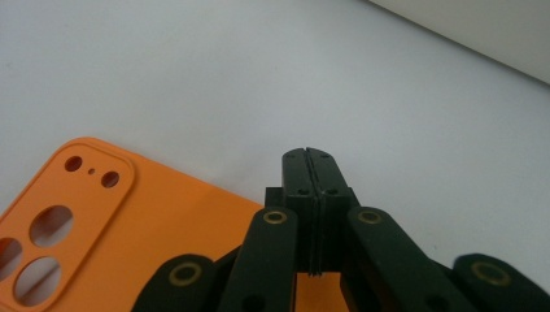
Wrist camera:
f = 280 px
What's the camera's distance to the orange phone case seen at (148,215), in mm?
Maybe 118 millimeters.
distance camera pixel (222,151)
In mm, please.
Approximately 143 millimeters.
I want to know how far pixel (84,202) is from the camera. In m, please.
Pixel (84,202) sits about 0.118 meters away.
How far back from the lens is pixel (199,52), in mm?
Close to 172 millimeters.
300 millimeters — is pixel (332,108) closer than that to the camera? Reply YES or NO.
YES
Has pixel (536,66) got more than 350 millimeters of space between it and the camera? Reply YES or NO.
NO
